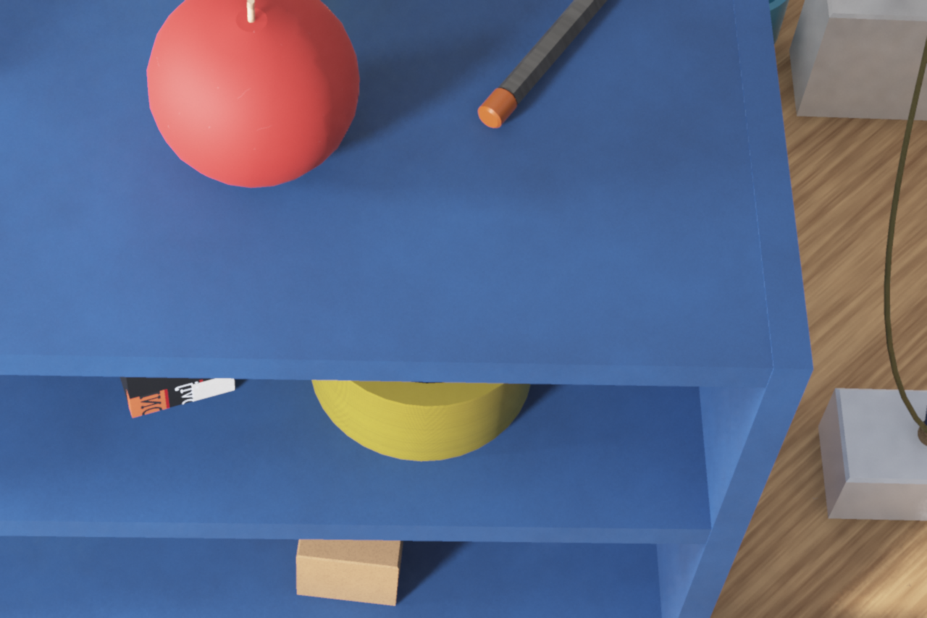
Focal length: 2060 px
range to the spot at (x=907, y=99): 1.327 m
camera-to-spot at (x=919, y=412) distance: 1.174 m
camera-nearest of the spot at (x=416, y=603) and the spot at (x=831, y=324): The spot at (x=416, y=603)
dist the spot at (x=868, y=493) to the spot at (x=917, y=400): 0.063 m
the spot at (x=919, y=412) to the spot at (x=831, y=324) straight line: 0.106 m
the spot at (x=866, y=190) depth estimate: 1.316 m
